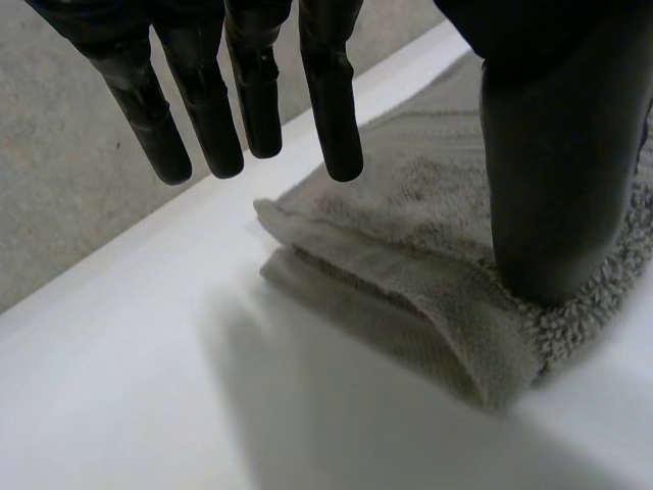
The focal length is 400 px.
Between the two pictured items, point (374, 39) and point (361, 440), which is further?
point (374, 39)

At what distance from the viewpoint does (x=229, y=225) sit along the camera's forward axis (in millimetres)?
422

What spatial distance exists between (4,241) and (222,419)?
460 mm

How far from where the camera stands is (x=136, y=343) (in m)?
0.323

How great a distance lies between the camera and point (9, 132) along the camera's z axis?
19.12 inches

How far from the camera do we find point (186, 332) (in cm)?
30.8

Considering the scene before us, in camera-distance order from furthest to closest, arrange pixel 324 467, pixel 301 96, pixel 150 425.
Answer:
pixel 301 96 > pixel 150 425 > pixel 324 467

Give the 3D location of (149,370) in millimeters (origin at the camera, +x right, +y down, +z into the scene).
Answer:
(-130, 89, 290)

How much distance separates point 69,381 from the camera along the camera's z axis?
0.319 meters

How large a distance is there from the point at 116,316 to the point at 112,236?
23.5 cm

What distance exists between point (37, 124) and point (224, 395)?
0.462 m

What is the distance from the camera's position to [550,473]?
15.2 cm

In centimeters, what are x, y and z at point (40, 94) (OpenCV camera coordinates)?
(-35.6, -19.1, 49.1)

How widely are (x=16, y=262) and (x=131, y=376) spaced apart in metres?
0.354

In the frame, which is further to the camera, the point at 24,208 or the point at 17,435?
the point at 24,208

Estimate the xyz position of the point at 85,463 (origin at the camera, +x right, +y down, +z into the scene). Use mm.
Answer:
(-152, 135, 249)

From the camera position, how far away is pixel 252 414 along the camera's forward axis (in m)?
0.227

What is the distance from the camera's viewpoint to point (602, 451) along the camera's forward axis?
0.492 feet

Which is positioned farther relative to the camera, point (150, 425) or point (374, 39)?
point (374, 39)

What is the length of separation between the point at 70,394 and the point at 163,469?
13.2cm

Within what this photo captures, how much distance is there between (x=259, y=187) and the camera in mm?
463

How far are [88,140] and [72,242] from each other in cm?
14.0

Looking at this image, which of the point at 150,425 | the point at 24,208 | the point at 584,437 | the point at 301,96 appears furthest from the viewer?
the point at 301,96
